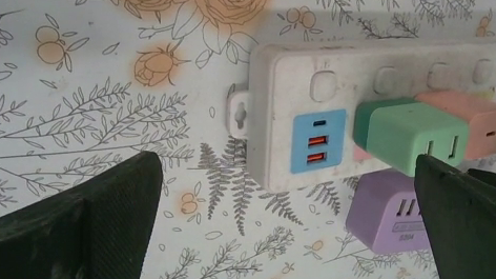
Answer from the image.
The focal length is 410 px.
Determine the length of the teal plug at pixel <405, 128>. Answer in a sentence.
Along its longest axis, the teal plug at pixel <405, 128> measures 6.0 cm.

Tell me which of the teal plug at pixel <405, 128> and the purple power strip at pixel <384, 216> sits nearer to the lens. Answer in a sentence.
Looking at the teal plug at pixel <405, 128> and the purple power strip at pixel <384, 216>, the camera sits closer to the teal plug.

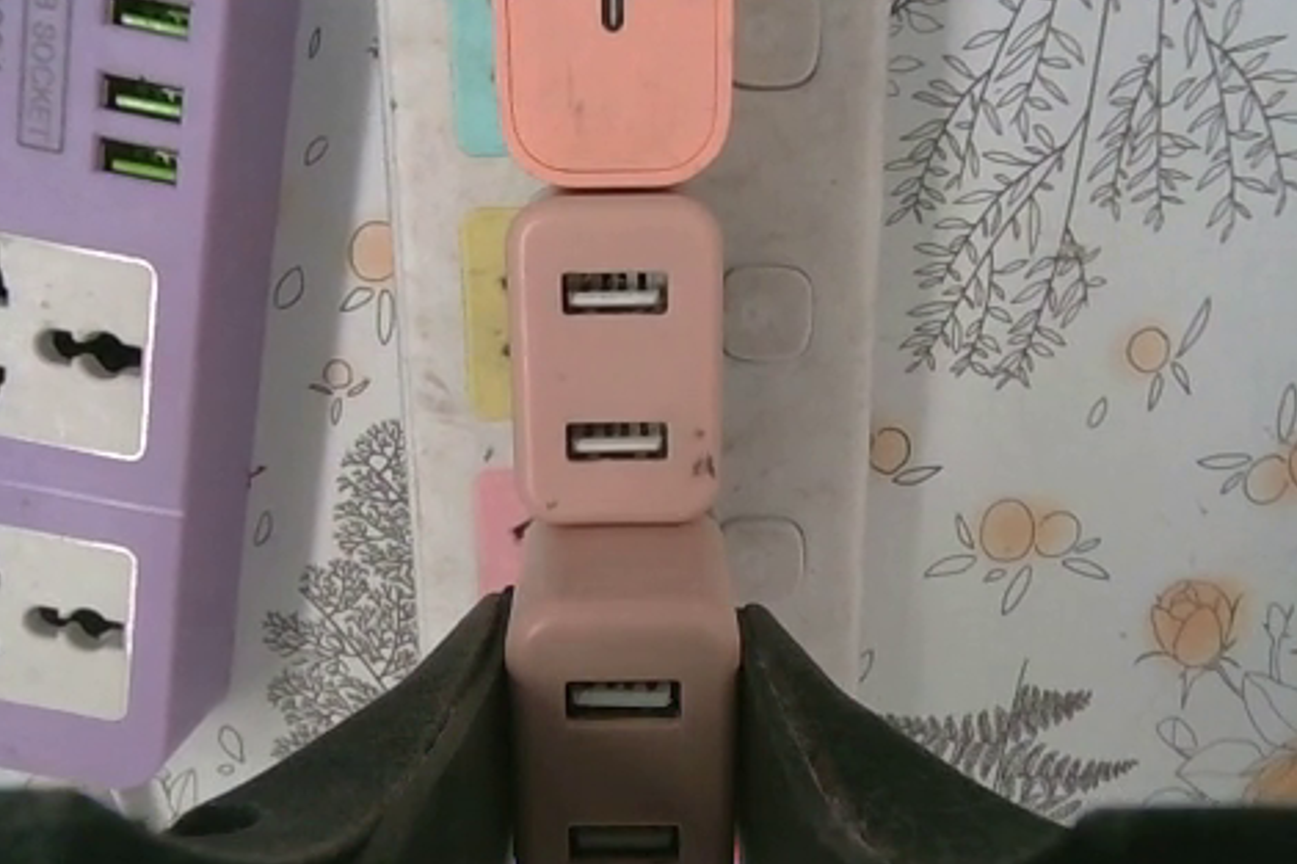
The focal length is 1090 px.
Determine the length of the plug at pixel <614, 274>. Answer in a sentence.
Along its longest axis, the plug at pixel <614, 274> measures 3.4 cm.

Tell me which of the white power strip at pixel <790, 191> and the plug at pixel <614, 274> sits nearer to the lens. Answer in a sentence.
Looking at the white power strip at pixel <790, 191> and the plug at pixel <614, 274>, the camera sits closer to the plug.

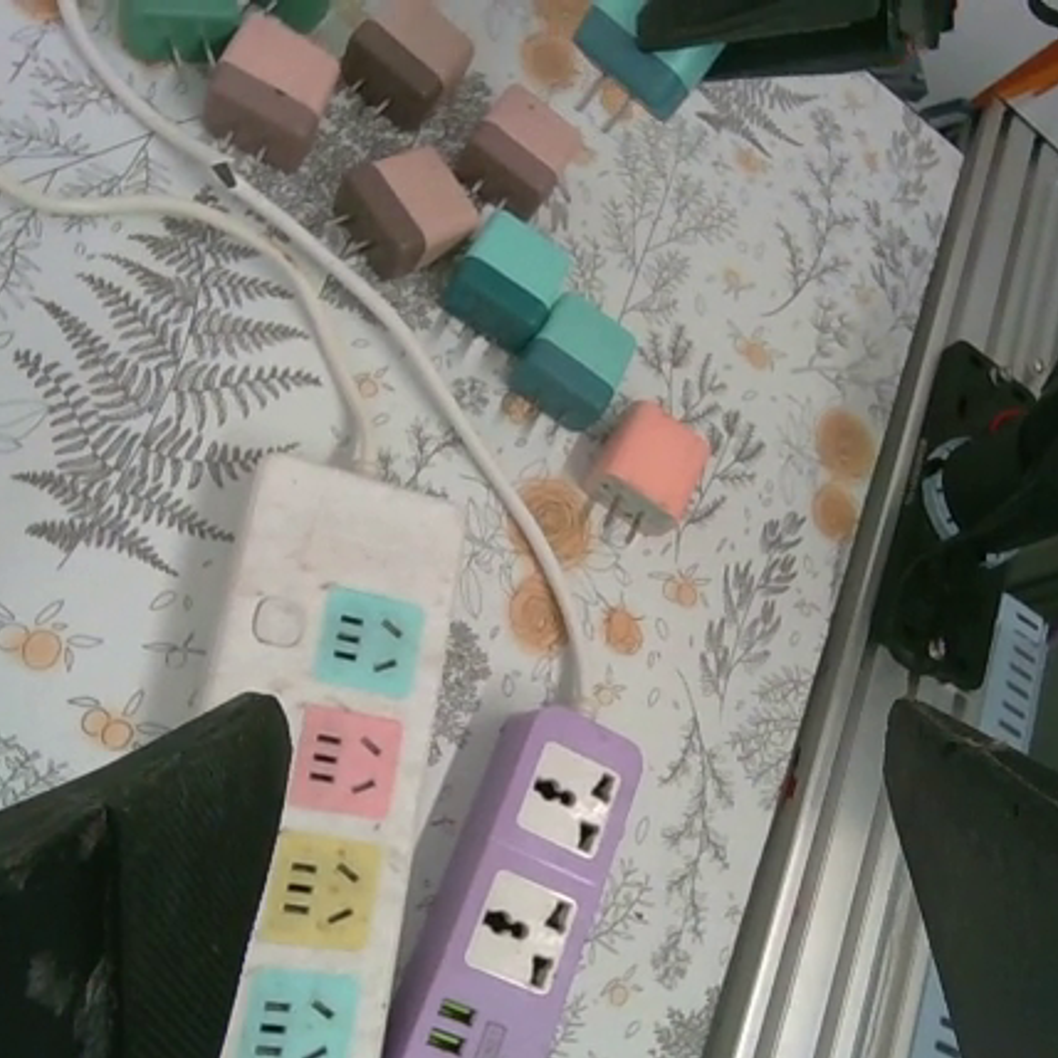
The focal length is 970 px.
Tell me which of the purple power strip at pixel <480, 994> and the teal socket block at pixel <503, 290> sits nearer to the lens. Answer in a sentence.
Looking at the purple power strip at pixel <480, 994> and the teal socket block at pixel <503, 290>, the camera sits closer to the purple power strip.

